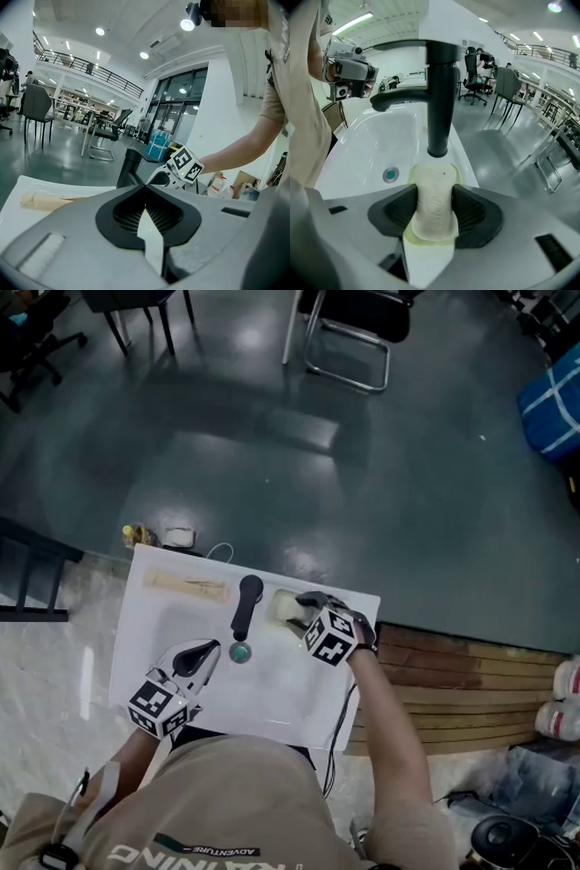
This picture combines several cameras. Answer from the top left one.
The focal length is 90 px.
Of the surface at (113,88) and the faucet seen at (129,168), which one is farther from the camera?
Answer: Looks like the surface at (113,88).
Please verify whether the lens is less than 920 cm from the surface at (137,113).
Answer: yes
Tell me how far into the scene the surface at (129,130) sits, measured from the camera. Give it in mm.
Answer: Roughly 5773 mm.
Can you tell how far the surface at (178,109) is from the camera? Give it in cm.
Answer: Somewhere near 365.5 cm.
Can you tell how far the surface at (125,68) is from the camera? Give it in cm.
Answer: It's about 469.2 cm away.
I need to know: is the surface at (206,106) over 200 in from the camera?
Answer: no
